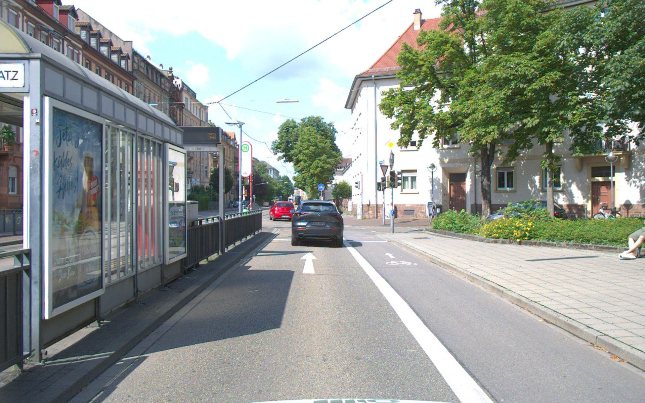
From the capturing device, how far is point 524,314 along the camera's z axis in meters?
7.53

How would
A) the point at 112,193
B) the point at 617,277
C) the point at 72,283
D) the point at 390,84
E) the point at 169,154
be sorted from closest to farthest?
the point at 72,283
the point at 112,193
the point at 169,154
the point at 617,277
the point at 390,84

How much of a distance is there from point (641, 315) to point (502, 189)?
31.4 meters

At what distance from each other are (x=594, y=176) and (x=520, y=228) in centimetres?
1988

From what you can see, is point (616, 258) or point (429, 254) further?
point (429, 254)

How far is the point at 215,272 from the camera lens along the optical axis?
1071 centimetres

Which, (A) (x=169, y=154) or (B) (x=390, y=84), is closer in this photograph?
(A) (x=169, y=154)

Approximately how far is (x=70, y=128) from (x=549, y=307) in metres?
6.40

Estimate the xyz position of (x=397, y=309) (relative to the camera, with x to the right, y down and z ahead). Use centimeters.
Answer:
(99, 149, 762)

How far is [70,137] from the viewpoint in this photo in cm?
516

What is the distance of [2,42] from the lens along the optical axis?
460 cm

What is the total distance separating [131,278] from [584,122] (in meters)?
17.8

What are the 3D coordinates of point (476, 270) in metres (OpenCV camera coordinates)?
(3.17, 1.47, 11.55)

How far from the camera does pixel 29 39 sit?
5071 mm

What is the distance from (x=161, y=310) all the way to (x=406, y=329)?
3.18m

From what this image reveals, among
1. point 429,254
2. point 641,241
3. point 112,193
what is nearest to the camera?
point 112,193

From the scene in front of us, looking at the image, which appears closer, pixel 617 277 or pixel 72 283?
pixel 72 283

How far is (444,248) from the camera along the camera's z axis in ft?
55.0

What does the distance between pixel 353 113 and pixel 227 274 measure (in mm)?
41989

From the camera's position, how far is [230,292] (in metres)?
8.90

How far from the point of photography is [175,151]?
9.00 m

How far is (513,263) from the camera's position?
40.1ft

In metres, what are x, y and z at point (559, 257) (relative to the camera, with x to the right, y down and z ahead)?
(5.48, 1.34, 12.84)
